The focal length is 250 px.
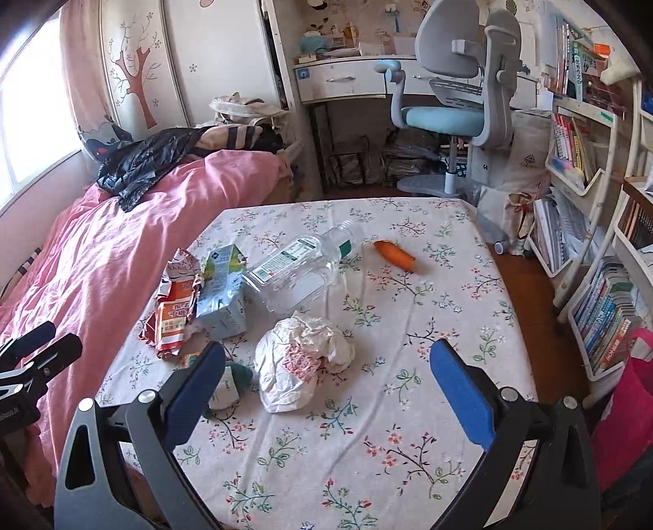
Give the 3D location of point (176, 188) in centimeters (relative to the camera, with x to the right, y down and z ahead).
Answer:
(-41.1, -23.5, 57.1)

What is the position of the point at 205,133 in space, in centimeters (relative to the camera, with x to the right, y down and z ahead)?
(-42.6, -49.1, 70.7)

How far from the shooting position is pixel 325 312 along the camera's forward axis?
0.279m

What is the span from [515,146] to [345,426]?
97.5 cm

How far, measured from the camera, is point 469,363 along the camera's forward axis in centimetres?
19.8

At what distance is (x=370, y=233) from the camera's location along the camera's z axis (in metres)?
0.375

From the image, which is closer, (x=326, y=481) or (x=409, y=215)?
(x=326, y=481)

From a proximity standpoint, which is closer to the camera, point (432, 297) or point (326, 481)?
point (326, 481)

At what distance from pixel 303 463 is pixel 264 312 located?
0.582 feet

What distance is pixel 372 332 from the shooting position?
0.816ft

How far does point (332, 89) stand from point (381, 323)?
1153 millimetres

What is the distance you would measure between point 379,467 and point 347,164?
1.491 metres

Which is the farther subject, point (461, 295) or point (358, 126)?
point (358, 126)

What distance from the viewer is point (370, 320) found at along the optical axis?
0.261m

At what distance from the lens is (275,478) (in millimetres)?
149

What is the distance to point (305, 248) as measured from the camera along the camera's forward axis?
0.909 ft

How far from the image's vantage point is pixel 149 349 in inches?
10.26
